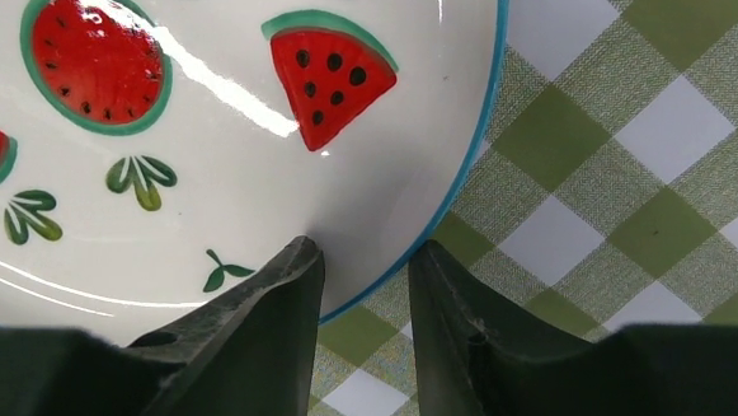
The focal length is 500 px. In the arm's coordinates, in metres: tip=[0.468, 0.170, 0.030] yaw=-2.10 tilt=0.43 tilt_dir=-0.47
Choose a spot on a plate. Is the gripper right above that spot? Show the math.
Plate: at (221, 70)
Going straight down, the gripper lands at: (364, 244)
Error right in the image: about -0.038 m
Error up in the image: about 0.051 m
Image right, in the arm's axes = (cos(yaw), sin(yaw)) = (cos(-2.10), sin(-2.10)) = (-0.505, -0.863)
Image up, in the arm's axes = (-sin(yaw), cos(yaw)) = (0.863, -0.505)
Move = error right * image right + error up * image up = -0.038 * (-0.505, -0.863) + 0.051 * (0.863, -0.505) = (0.063, 0.007) m
New position = tip + move = (0.468, 0.170) + (0.063, 0.007) = (0.531, 0.177) m
Distance to move = sqrt(0.063^2 + 0.007^2) = 0.063 m
Lined up (within 0.02 m)? 0.063 >= 0.02, so no
